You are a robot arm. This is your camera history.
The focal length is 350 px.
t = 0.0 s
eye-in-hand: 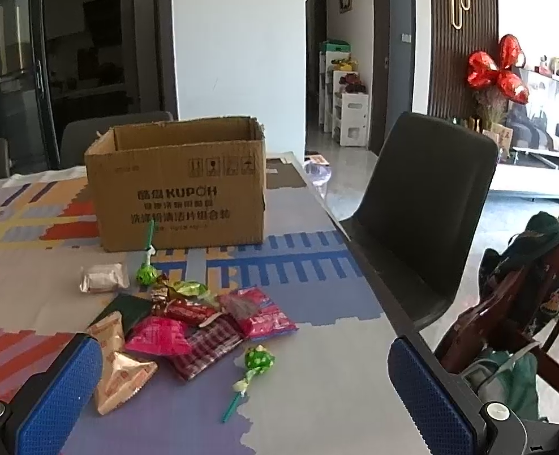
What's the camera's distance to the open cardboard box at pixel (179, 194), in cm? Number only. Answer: 42.6
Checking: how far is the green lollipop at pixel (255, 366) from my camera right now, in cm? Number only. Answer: 27.9
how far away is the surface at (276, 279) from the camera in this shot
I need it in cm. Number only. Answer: 41.5
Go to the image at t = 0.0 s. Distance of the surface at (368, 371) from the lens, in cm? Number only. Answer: 29.2
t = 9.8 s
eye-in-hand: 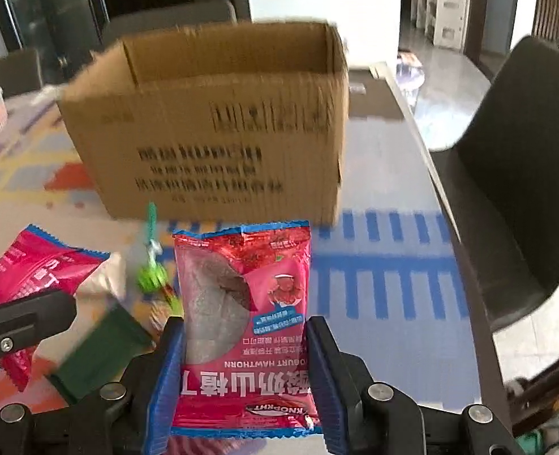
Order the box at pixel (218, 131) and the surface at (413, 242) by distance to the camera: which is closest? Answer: box at pixel (218, 131)
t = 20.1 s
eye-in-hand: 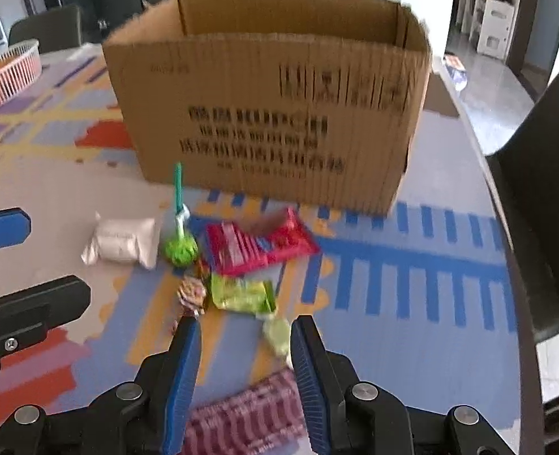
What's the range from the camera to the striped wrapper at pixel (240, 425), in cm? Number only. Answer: 17.6
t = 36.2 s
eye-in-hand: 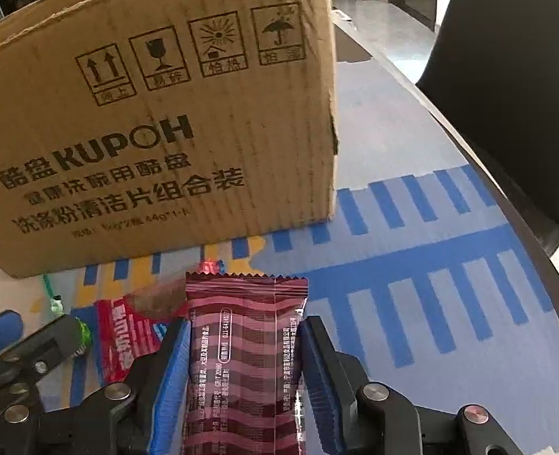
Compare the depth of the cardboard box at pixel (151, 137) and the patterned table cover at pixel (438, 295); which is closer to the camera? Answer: cardboard box
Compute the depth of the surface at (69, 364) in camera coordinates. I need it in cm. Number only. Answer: 16.0
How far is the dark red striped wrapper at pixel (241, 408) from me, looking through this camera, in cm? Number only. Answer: 9.7
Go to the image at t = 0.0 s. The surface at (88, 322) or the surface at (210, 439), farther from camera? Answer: surface at (88, 322)
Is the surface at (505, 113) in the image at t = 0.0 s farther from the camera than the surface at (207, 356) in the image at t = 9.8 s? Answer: yes
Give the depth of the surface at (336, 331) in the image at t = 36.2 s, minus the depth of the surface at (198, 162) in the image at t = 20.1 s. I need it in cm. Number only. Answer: -12.4
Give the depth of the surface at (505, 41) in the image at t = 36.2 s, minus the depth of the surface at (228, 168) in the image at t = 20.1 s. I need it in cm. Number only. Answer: 14.9
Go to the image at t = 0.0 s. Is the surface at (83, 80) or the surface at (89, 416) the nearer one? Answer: surface at (89, 416)
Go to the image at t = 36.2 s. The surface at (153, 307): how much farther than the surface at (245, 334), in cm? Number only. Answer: 5.2
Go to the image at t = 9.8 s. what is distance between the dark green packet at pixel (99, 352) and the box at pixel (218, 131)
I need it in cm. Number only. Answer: 19.2
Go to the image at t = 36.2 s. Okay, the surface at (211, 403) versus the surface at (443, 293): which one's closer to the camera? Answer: surface at (211, 403)
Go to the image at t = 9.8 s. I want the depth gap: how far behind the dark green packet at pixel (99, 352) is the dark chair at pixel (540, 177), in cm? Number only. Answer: 27.5
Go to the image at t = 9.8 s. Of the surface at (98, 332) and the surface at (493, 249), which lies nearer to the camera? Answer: surface at (98, 332)
